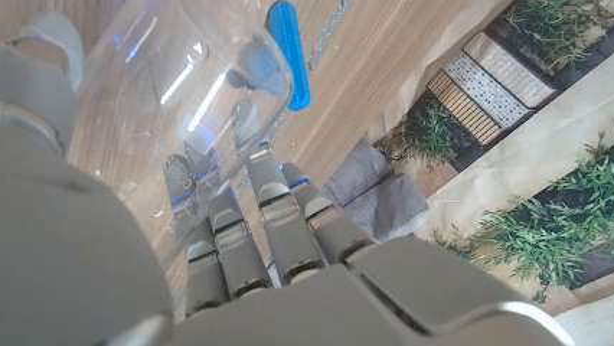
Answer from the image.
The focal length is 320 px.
Estimate depth: the spot at pixel [555, 144]. Answer in a sentence.
The depth is 463 millimetres.
Depth to the spot at pixel [575, 172], please. Tell me briefly.
457 millimetres or so.
How far back from the lens is the spot at pixel [489, 22]? Tell me briefly.
Close to 509 millimetres.
Can you tell if the spot at pixel [516, 248] is more than 200 millimetres away from the camera? Yes or no?
Yes
